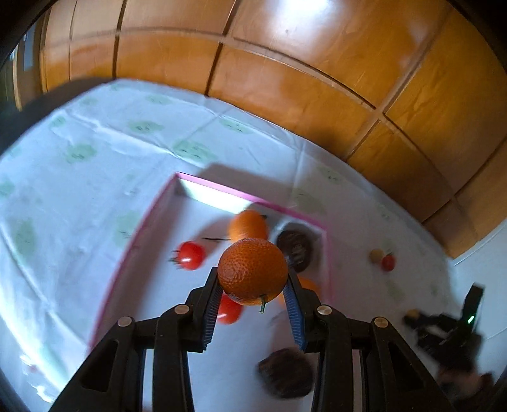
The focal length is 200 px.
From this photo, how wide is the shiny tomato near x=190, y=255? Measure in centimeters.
That'd be about 2.3 centimeters.
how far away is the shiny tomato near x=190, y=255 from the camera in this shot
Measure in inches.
6.1 inches or so.
